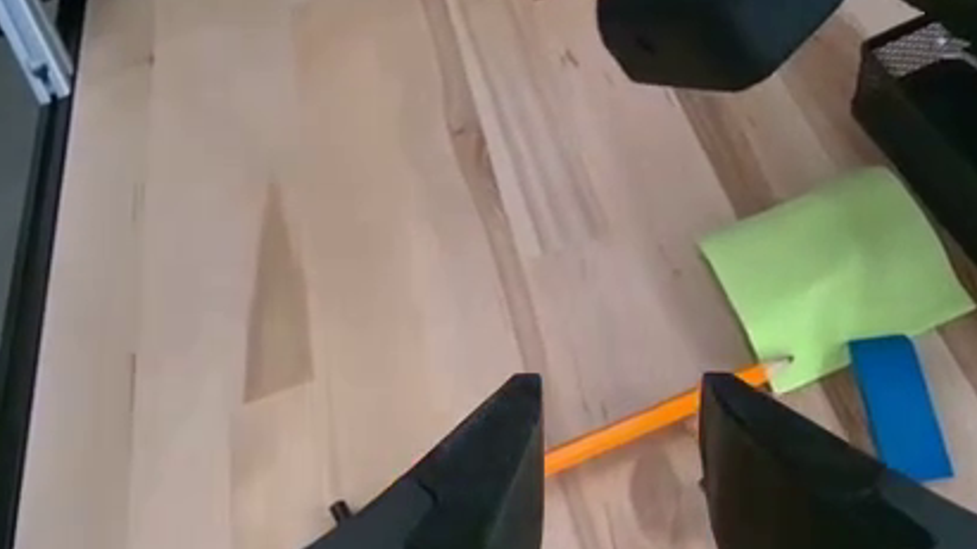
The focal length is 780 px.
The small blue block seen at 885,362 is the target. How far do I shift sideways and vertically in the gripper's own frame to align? 9.7 cm to the right, 6.2 cm down
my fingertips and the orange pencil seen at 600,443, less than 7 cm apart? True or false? false
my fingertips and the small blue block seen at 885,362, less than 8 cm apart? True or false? false
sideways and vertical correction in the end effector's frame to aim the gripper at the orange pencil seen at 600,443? 0.3 cm to the right, 8.9 cm down
